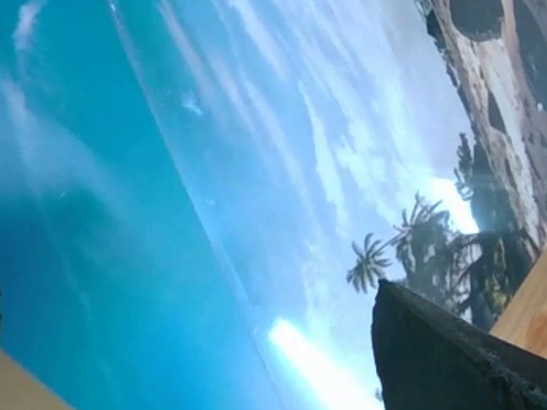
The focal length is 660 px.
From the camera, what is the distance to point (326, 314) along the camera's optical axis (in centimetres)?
25.2

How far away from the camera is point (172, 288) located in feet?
0.68

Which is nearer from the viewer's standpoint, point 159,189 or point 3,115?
point 3,115

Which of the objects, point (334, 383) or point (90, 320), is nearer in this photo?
point (90, 320)

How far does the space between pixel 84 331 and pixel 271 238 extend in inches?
2.88

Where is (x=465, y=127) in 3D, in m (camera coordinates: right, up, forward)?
(0.079, 0.032, 0.287)

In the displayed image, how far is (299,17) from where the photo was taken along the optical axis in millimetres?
223

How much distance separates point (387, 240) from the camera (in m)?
0.27

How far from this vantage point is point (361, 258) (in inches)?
10.21

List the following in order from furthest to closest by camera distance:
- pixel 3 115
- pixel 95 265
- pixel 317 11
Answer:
pixel 317 11 → pixel 95 265 → pixel 3 115

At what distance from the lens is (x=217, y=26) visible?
203 millimetres

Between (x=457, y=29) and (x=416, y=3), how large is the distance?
0.03m

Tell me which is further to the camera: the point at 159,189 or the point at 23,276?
the point at 159,189

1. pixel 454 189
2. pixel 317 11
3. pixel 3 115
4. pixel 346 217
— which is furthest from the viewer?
pixel 454 189

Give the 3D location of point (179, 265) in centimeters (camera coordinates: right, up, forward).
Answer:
(-3.0, -1.9, 20.7)

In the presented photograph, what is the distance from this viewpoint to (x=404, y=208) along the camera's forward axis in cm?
27.1

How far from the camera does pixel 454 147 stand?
0.936 ft

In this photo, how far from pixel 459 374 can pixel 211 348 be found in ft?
0.41

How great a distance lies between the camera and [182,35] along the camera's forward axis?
0.641ft

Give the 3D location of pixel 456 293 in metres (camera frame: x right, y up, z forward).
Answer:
(0.079, -0.039, 0.300)

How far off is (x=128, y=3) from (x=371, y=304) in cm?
15.0

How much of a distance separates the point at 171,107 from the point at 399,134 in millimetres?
102
